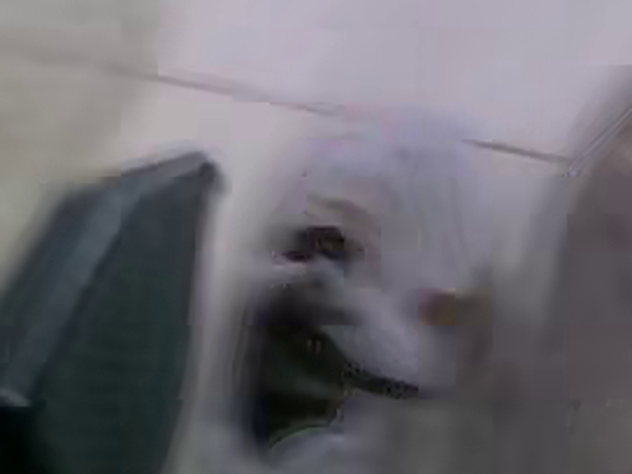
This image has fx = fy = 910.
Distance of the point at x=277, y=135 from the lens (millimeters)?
Approx. 340 millimeters.
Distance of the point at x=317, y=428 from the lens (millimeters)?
Approx. 218 millimeters.
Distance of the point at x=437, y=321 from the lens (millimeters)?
Approx. 253 millimeters.
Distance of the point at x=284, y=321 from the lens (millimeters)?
Approx. 227 millimeters.
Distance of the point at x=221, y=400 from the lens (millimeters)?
Approx. 223 millimeters.
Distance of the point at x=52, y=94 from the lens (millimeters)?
Approx. 360 millimeters.
